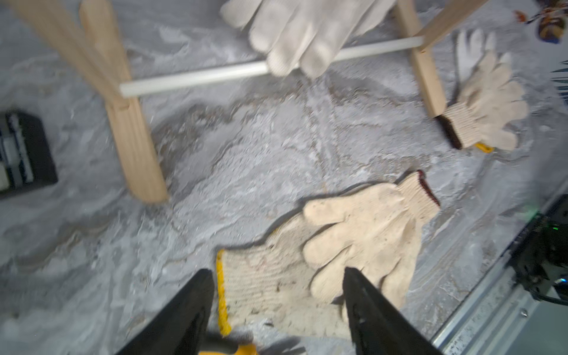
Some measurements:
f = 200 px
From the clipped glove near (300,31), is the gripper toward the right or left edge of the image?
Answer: left
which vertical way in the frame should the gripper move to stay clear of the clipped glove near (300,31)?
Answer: down
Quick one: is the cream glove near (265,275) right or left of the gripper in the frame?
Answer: left
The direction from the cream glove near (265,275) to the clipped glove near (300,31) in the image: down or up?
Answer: up
